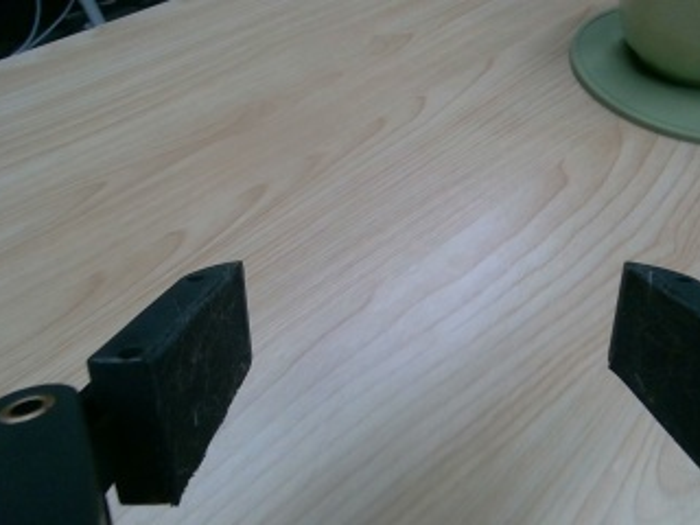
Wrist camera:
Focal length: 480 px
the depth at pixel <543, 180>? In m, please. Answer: 0.249 m
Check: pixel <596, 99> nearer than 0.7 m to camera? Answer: Yep
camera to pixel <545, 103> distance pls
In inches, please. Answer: 11.3 in
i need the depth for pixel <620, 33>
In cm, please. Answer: 31.7 cm
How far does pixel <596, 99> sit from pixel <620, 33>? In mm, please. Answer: 75 mm
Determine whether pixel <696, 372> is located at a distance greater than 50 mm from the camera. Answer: Yep
